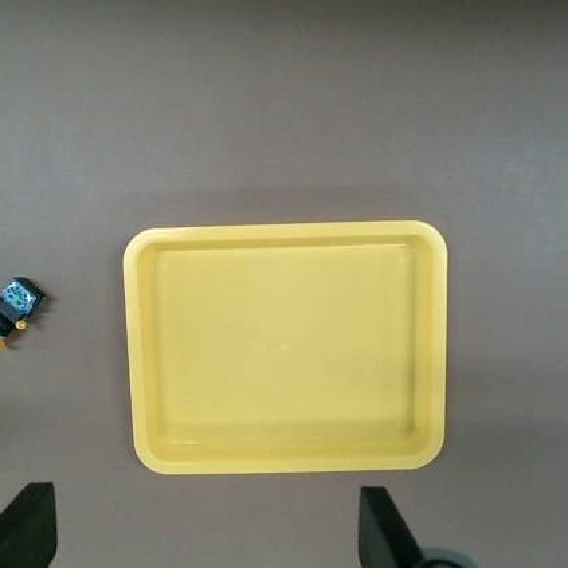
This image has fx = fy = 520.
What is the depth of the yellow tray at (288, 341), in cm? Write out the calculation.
Physical size ≈ 33.4 cm
Edges: (129, 352), (445, 343)
Apparent size = √((445 - 129)² + (352 - 343)²) = 316 px
Depth = focal length × physical size / apparent size = 520 × 33.4 / 316 = 55.0 cm
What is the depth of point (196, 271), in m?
0.566
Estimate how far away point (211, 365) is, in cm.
57.8
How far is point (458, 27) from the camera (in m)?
0.530
